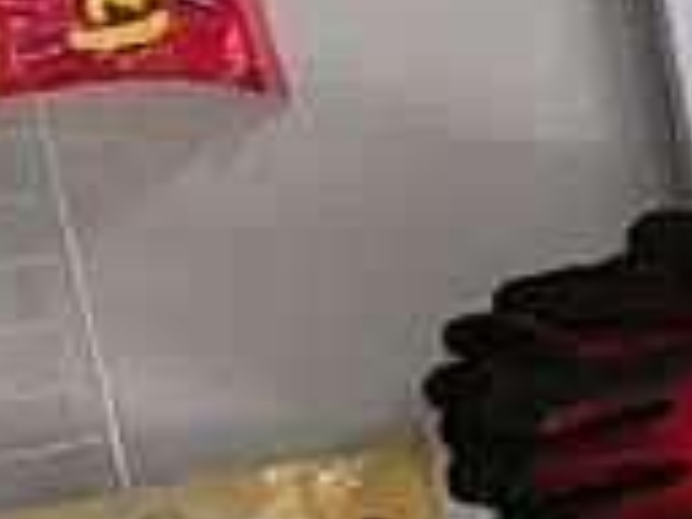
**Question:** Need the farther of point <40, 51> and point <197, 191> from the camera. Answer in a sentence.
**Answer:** Point <197, 191> is the more distant one.

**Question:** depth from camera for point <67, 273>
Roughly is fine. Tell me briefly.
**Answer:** About 49 cm from the camera.

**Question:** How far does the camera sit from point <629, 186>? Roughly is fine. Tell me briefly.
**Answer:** About 50 cm.

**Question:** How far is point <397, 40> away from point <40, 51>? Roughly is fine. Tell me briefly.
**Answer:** About 16 cm apart.

